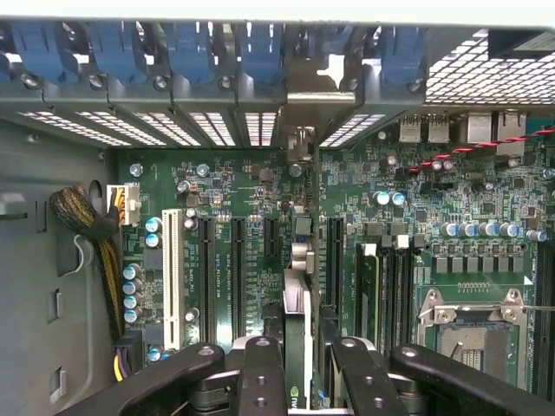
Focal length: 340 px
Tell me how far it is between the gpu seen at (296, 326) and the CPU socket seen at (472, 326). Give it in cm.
It comes to 15.7 cm.

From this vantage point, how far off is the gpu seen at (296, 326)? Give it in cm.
The depth is 13.3 cm.

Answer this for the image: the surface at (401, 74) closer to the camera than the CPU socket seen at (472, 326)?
yes

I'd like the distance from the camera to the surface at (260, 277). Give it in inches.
The surface at (260, 277) sits about 8.7 in away.

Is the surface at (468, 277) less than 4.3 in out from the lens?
no

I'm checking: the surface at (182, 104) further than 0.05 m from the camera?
yes

